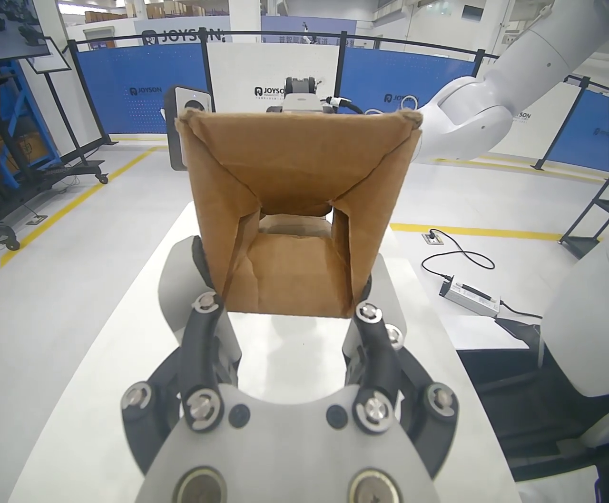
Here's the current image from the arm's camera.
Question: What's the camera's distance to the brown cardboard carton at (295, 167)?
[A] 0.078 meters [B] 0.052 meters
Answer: A

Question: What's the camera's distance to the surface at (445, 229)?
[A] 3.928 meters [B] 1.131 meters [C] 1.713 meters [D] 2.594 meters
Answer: C

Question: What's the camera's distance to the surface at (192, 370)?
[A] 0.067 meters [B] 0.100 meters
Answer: A

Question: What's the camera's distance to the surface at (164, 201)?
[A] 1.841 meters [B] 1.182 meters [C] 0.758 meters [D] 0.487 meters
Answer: A

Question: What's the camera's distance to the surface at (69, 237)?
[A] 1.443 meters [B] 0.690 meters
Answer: A

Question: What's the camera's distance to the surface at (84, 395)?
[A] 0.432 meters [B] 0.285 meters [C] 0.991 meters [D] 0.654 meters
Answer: B

